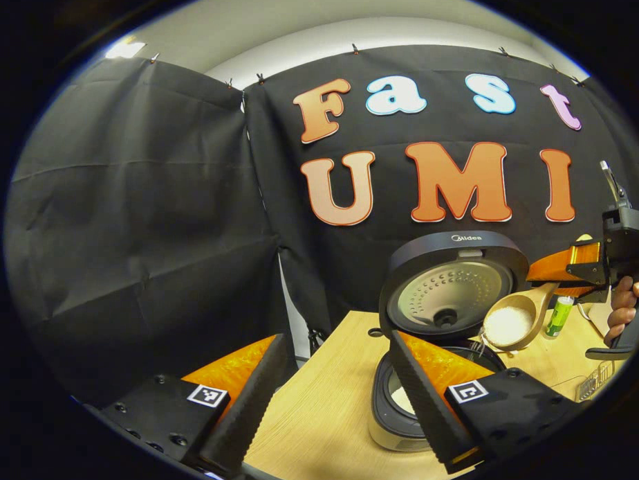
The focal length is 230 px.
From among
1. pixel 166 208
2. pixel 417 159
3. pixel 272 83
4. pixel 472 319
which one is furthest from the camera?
pixel 272 83

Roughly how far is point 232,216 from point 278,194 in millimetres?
274

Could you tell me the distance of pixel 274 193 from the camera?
1.037 metres

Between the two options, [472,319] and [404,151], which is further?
[404,151]

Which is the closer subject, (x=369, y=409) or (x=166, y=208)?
(x=369, y=409)

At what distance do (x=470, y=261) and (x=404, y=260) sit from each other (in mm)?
91

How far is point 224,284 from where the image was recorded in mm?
779

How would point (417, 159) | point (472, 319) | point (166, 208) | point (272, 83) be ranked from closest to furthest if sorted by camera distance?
point (472, 319), point (166, 208), point (417, 159), point (272, 83)

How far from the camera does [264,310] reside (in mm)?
1007

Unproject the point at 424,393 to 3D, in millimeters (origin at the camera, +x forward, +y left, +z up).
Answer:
(67, -46, -77)

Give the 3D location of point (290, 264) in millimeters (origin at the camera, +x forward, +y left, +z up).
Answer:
(1133, 150, -146)

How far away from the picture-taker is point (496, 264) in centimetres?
21.7

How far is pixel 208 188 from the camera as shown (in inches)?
29.65

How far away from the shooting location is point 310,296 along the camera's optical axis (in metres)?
1.151

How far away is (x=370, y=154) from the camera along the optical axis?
2.546 ft

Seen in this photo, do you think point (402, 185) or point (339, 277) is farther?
point (339, 277)

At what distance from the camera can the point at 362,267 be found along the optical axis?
2.993 feet

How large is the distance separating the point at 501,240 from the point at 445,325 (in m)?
0.200

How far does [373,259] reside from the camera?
87.6 centimetres

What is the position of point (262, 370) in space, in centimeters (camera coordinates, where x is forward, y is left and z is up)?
(9.4, 3.1, -7.7)

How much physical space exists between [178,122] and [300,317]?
1262 millimetres

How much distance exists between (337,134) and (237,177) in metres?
0.485

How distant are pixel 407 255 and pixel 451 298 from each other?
0.131 metres
